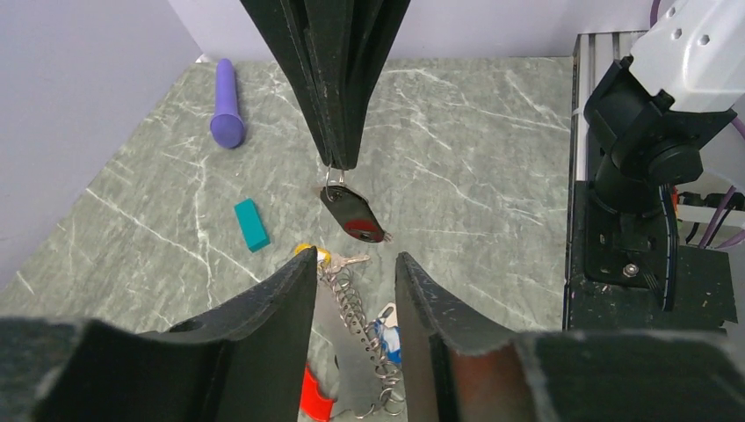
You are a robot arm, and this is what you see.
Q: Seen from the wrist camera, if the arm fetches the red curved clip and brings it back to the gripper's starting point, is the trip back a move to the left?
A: No
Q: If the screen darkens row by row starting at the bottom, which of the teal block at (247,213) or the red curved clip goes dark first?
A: The red curved clip
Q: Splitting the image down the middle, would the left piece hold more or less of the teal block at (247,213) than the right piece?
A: More
